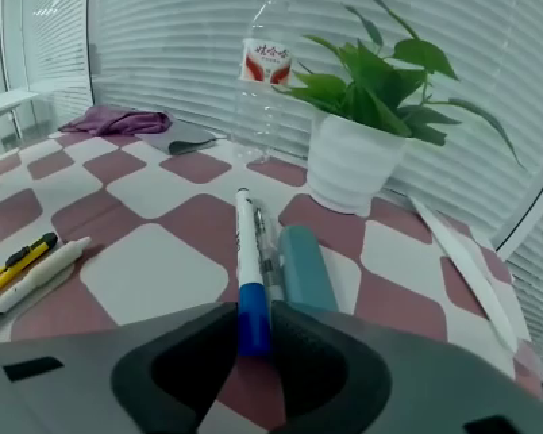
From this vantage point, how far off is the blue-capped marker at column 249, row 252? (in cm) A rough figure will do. Looks like 14 cm.
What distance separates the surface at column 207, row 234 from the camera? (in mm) 166 mm, roughly.
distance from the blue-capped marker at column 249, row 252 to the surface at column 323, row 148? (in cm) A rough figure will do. approx 12 cm
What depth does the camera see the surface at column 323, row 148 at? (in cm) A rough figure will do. 19 cm, roughly.
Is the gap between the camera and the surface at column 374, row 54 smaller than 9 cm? No.
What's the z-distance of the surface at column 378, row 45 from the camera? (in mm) It's 179 mm away.
